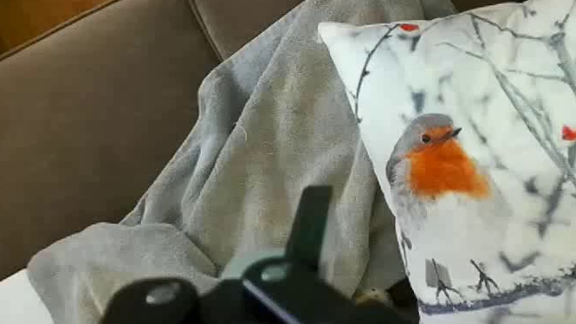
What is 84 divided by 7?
84 divided by 7 is 12.
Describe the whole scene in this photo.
A brown couch-like surface has a crumpled grey cloth draped over it, with a decorated white pillow on the right. The pillow is printed with a bird and bare branches. Dark parts of a gripper show at the bottom of the view.
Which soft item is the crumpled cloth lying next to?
The cloth is lying next to a pillow.
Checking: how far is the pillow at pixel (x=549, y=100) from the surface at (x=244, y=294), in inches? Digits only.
21.2
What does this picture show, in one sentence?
It shows a gripper's view of a rumpled grey cloth and a bird-print pillow on a brown padded surface.
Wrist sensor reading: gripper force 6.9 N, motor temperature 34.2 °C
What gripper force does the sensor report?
The reported gripper force is 6.9 N.
